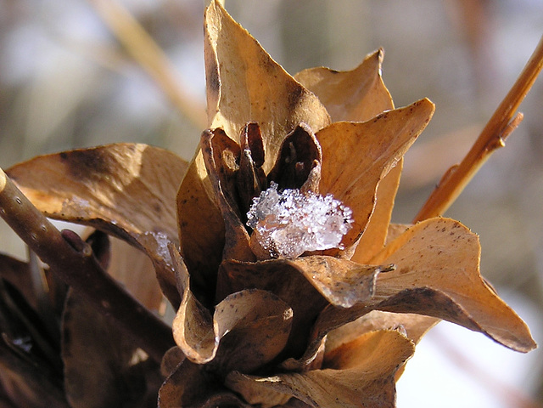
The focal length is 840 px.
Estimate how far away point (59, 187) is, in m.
0.075
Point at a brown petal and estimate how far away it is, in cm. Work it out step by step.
Location: (112, 195)
Edge pixels: (19, 164), (175, 218)
Size in the image = √((175 - 19)² + (218 - 164)²) = 165 px
True size ≈ 1.5 cm
Distance = focal length · true size / size in the image = 840 · 1.5 / 165 = 7.6 cm
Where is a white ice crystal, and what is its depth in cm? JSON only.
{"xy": [298, 221], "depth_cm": 6.6}
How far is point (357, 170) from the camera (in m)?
0.071
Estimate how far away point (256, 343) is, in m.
0.067
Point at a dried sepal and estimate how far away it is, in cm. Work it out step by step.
Location: (437, 285)
Edge pixels: (327, 308), (525, 324)
Size in the image = √((525 - 327)² + (324 - 308)²) = 199 px
True size ≈ 1.5 cm
Distance = focal length · true size / size in the image = 840 · 1.5 / 199 = 6.3 cm
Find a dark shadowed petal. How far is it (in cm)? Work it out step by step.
Location: (367, 157)
Edge pixels: (344, 244), (422, 99)
Size in the image = √((422 - 344)² + (244 - 99)²) = 165 px
True size ≈ 1.4 cm
Distance = focal length · true size / size in the image = 840 · 1.4 / 165 = 7.1 cm
